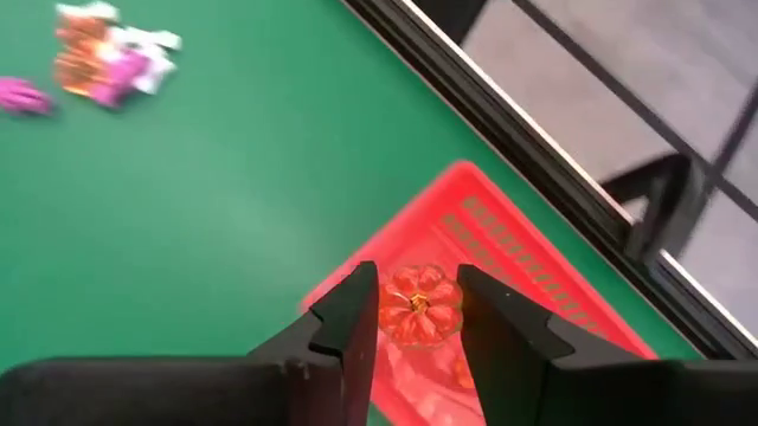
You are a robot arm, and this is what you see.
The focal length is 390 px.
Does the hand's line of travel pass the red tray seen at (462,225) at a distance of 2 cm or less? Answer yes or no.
No.

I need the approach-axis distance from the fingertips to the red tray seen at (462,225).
Looks like 113 mm.

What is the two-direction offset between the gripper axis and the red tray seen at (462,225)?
Move 34 mm right and 30 mm down.

